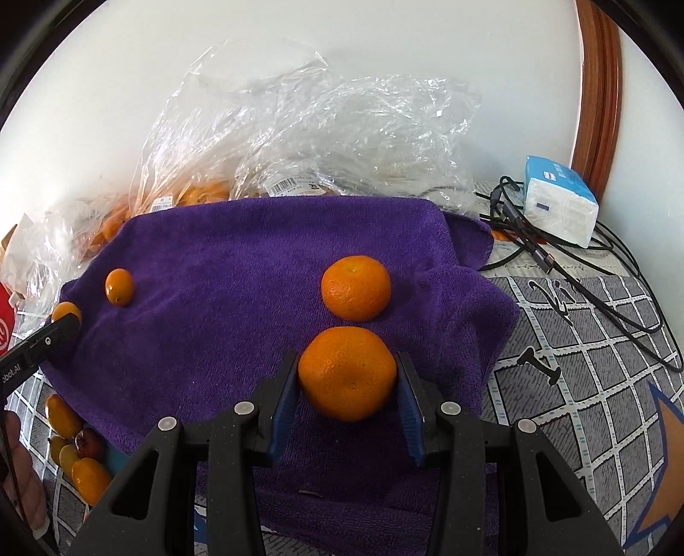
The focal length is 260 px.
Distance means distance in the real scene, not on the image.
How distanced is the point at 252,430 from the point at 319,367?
36mm

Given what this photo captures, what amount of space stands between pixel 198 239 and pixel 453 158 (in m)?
0.28

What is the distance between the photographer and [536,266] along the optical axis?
185 millimetres

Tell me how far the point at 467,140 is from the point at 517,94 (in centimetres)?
11.8

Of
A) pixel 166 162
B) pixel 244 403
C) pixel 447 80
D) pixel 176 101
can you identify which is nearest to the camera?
pixel 244 403

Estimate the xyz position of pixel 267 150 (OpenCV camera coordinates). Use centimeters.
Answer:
(-9.1, -15.9, 25.9)

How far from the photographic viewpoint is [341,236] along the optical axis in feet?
0.67

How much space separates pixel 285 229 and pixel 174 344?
12.7 cm

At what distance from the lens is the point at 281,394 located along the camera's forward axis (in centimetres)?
8.3

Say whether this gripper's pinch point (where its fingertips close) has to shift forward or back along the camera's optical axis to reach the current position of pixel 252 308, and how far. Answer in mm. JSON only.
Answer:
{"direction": "forward", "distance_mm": 36}

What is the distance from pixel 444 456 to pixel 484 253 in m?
0.17

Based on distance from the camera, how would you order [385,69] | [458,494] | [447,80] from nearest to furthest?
[458,494]
[447,80]
[385,69]

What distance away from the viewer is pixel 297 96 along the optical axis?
24.0cm

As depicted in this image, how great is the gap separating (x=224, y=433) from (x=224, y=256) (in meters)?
0.18

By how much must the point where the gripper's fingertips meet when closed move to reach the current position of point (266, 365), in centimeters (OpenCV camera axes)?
(-4.5, 0.4, 0.7)

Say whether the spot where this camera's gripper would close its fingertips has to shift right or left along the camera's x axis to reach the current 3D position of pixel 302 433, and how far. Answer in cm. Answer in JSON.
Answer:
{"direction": "left", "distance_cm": 2.2}

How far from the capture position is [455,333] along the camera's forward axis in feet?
0.35

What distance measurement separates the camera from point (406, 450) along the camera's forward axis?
0.10 metres

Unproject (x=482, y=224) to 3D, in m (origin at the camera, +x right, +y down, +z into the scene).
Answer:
(0.106, -0.052, 0.184)

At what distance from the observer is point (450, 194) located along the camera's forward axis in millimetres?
240

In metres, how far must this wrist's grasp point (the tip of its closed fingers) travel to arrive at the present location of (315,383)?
0.04

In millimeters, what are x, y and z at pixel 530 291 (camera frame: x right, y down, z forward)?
(136, 0, 161)

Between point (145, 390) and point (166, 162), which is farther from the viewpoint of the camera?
point (166, 162)

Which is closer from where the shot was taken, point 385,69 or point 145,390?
point 145,390

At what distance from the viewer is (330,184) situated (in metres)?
0.22

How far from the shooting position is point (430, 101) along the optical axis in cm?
18.6

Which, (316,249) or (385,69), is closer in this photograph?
(316,249)
